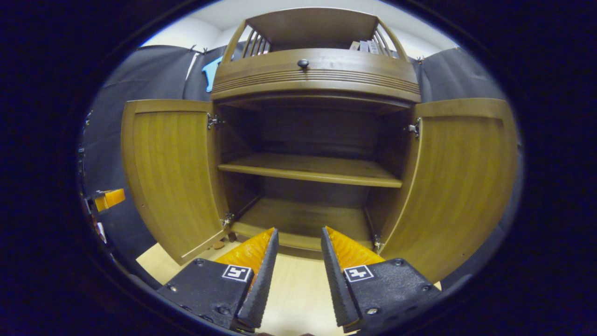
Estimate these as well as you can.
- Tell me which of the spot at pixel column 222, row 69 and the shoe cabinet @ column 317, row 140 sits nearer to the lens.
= spot at pixel column 222, row 69
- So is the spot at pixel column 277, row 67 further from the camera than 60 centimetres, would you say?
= No.
